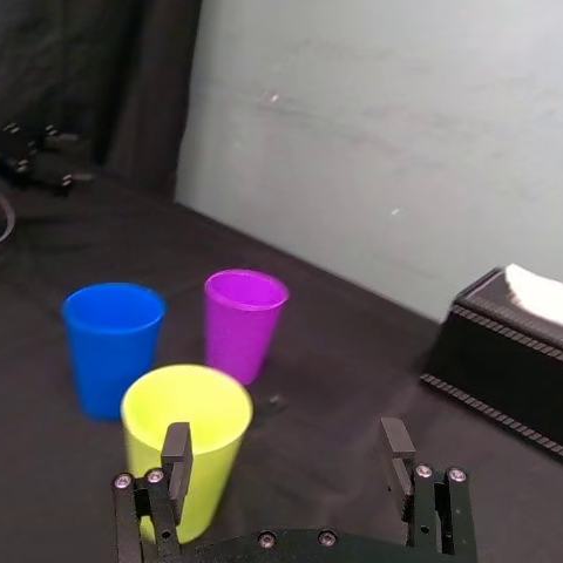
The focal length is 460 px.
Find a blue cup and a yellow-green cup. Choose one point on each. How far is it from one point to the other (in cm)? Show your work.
Blue cup: pixel (115, 346), depth ≈ 28.5 cm
Yellow-green cup: pixel (210, 409), depth ≈ 26.6 cm
Gap across the image ≈ 7.0 cm
Depth gap = 28.5 - 26.6 = 1.9 cm
Total distance = √(gap across the image² + depth gap²) = √(7.0² + 1.9²) = 7.3 cm
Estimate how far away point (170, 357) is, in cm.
40.5
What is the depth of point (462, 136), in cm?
72.1
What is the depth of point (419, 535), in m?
0.137
